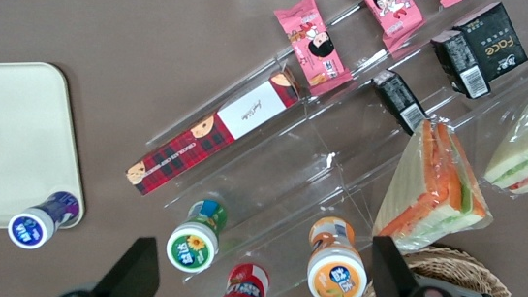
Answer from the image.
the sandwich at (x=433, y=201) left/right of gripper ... Right.
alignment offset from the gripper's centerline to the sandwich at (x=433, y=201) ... Right by 12.9 centimetres, then down by 4.2 centimetres.
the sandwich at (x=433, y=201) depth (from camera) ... 31.5 centimetres.
